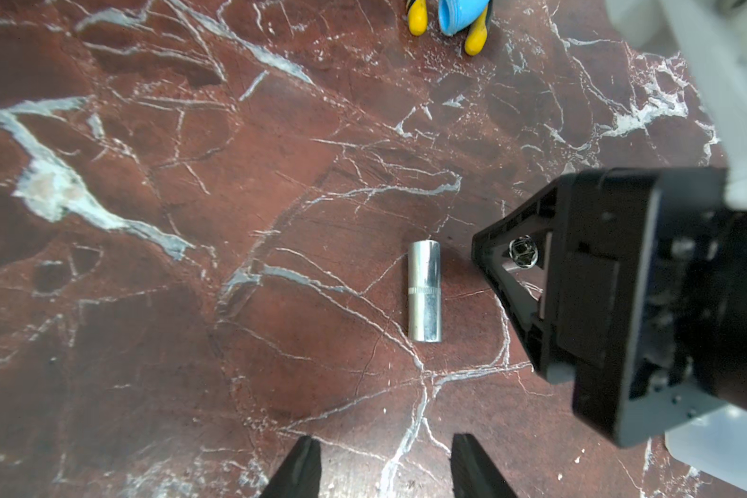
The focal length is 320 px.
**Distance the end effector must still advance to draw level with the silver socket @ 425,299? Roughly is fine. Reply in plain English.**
The forward distance from the fingertips along the gripper's pointing direction to the silver socket @ 425,299 is 3 inches.

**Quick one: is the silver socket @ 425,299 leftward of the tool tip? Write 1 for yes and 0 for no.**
0

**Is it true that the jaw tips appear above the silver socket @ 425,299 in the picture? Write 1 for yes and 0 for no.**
0.

